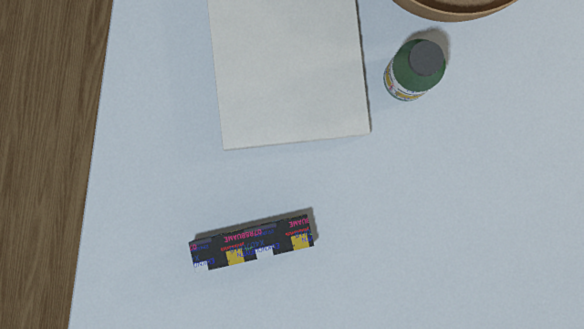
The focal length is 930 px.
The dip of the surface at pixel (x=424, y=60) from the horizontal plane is 0°.
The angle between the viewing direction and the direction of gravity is 2°.
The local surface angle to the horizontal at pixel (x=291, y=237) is 0°.
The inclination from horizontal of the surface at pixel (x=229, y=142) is 0°.
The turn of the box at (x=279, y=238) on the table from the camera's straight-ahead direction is 80°.
